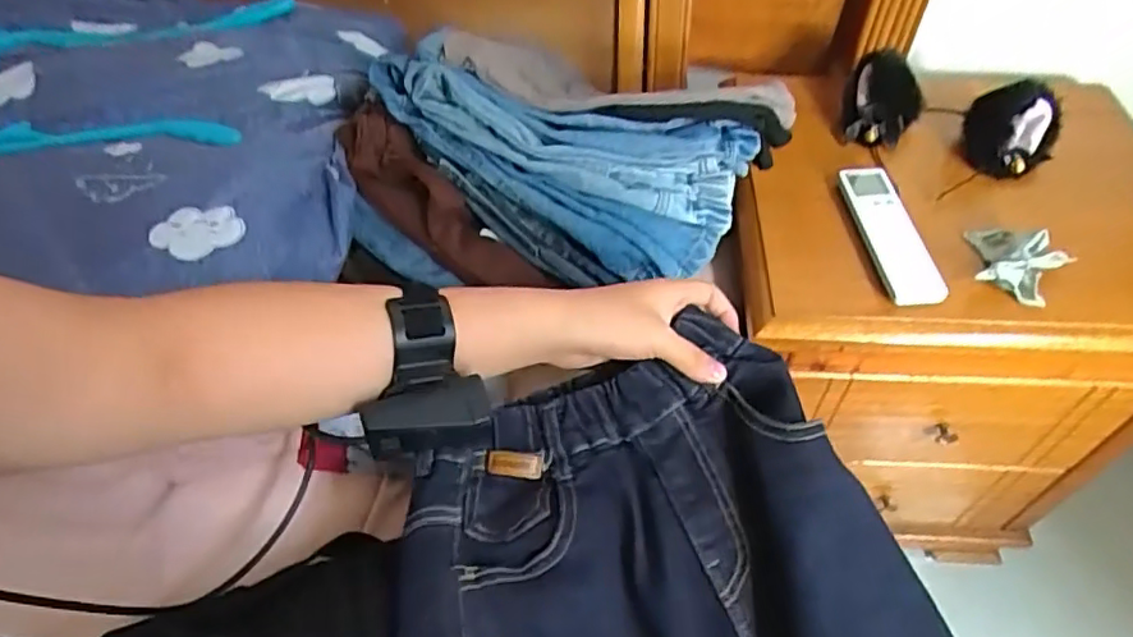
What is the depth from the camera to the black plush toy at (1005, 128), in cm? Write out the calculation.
Edge pixels: (962, 128), (1061, 128)
True span parallel to the image plane ~ 10.3 cm
Apparent span = 1061 - 962 = 99 px
Focal length ~ 710 px
Depth = focal length * true span / apparent span = 710 * 10.3 / 99 = 73.9 cm
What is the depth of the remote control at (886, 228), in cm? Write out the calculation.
Edge pixels: (853, 168), (925, 305)
True span parallel to the image plane ~ 14.8 cm
Apparent span = sqrt((925 - 853)**2 + (305 - 168)**2) = 155 px
Depth = focal length * true span / apparent span = 710 * 14.8 / 155 = 67.8 cm
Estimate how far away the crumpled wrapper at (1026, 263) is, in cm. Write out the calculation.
Edge pixels: (963, 235), (1076, 260)
True span parallel to the image plane ~ 10.6 cm
Apparent span = sqrt((1076 - 963)**2 + (260 - 235)**2) = 116 px
Depth = focal length * true span / apparent span = 710 * 10.6 / 116 = 64.9 cm
